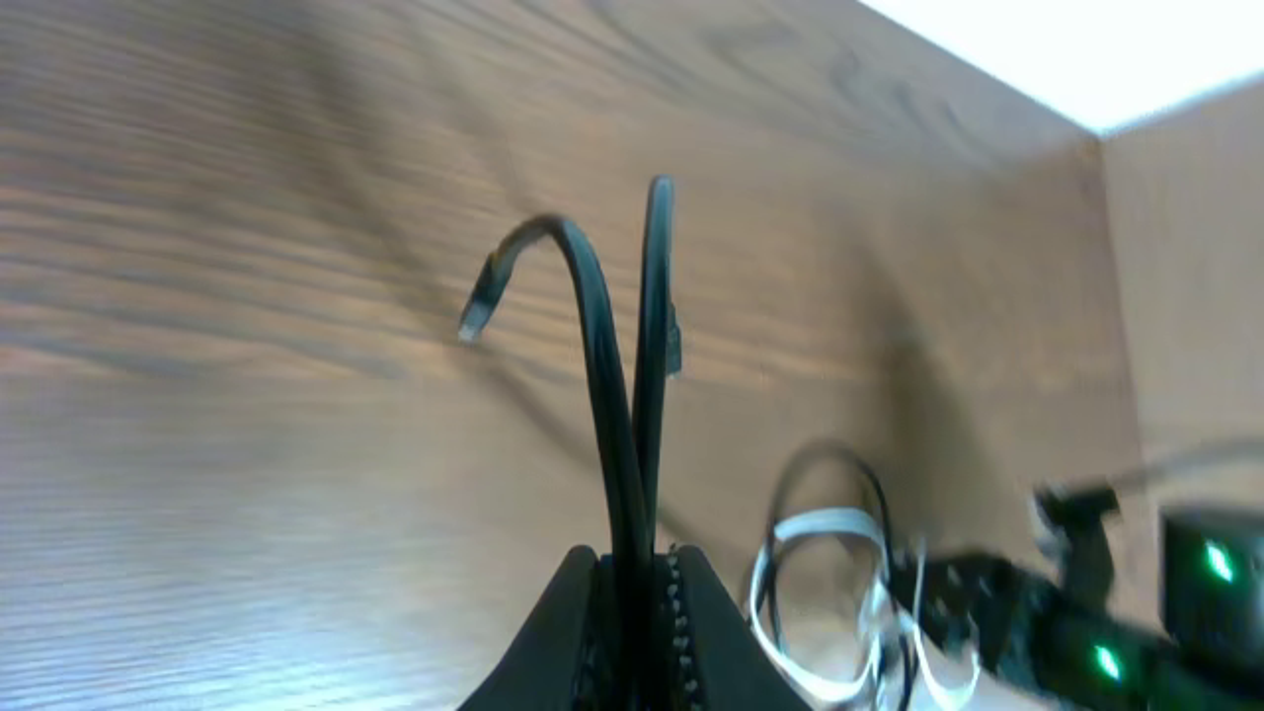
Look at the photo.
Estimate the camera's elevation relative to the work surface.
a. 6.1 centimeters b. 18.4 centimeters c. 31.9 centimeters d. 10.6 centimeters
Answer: c.
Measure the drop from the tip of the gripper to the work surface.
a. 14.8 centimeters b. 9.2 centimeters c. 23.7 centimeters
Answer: c.
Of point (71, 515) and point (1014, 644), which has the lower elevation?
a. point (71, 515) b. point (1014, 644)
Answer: a.
